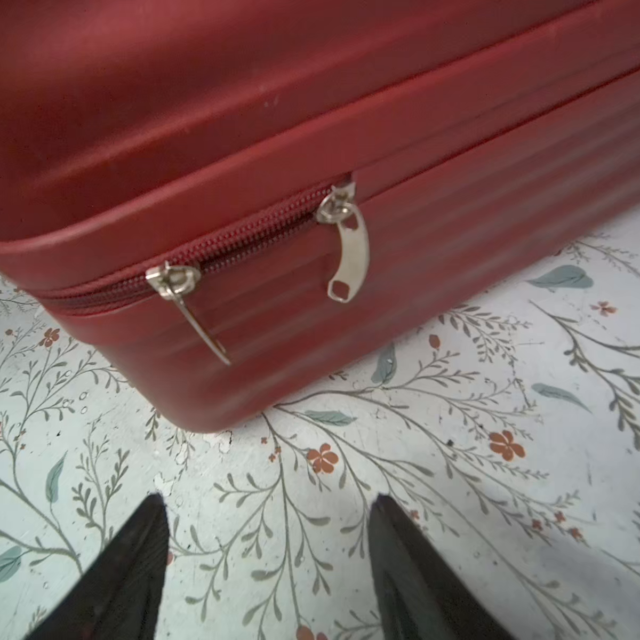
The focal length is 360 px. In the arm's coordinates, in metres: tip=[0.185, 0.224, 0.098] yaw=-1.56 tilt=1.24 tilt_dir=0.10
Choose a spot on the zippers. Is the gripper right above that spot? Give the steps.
Zippers: pixel (247, 236)
Spot straight below the gripper: (318, 584)
Error right in the image ≈ 0.004 m
Error up in the image ≈ 0.060 m
Image right, in the arm's axes = (cos(yaw), sin(yaw)) = (cos(-1.56), sin(-1.56)) = (0.011, -1.000)
Image up, in the arm's axes = (-sin(yaw), cos(yaw)) = (1.000, 0.011)
Move = error right × image right + error up × image up = 0.004 × (0.011, -1.000) + 0.060 × (1.000, 0.011) = (0.060, -0.003) m
Goal = tip + move = (0.185, 0.224) + (0.060, -0.003) = (0.245, 0.221) m
Length of the move = √(0.060² + (-0.003)²) = 0.060 m
Lined up (within 0.02 m)? 0.060 ≥ 0.02, so no
